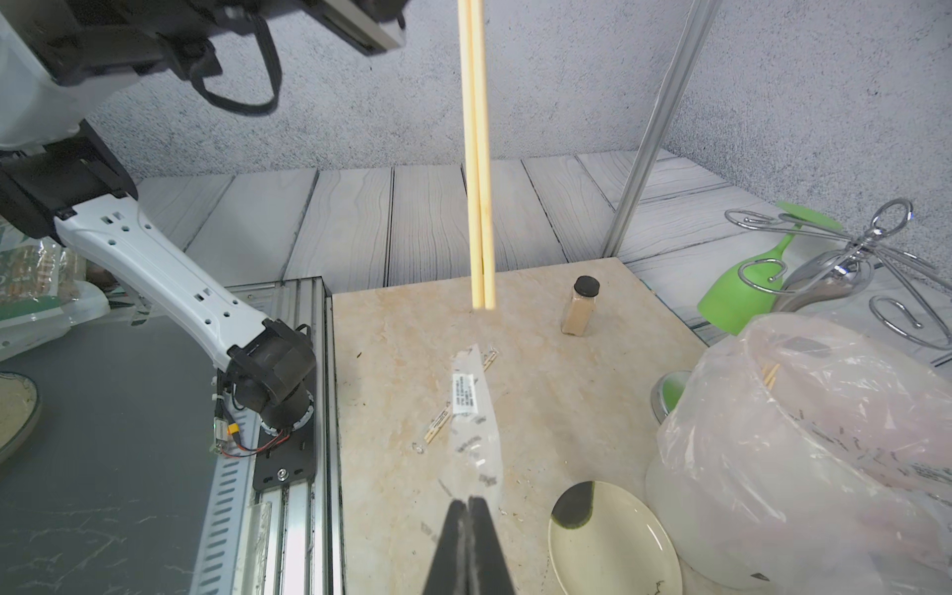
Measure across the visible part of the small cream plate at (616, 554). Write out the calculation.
Physical span ≈ 14.6 cm
Edges: (548, 538), (668, 538)
Span in pixels = 668 - 548 = 120 px
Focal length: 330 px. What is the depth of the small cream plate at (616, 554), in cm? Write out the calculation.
Depth = focal length × physical span / span in pixels = 330 × 14.6 / 120 = 40.1 cm
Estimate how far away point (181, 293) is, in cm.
34.5
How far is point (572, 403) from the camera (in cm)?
53.1
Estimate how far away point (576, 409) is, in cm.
52.4
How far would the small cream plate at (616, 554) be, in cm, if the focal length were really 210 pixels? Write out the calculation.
Depth = focal length × physical span / span in pixels = 210 × 14.6 / 120 = 25.6 cm
